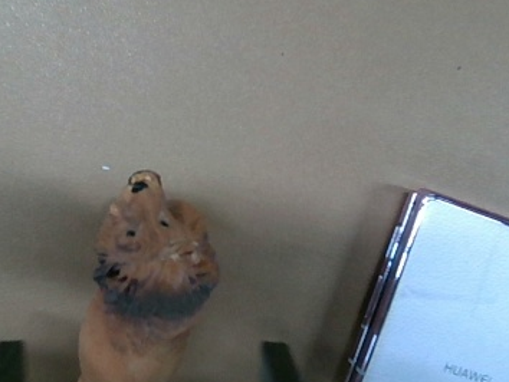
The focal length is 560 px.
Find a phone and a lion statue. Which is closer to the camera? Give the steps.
Phone: pixel (472, 322), depth ≈ 19.7 cm
Lion statue: pixel (138, 346), depth ≈ 14.4 cm
Comparison: 14.4 < 19.7
Closer to the camera: lion statue
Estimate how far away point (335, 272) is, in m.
0.206
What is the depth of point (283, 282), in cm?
20.5
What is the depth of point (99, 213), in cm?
19.9
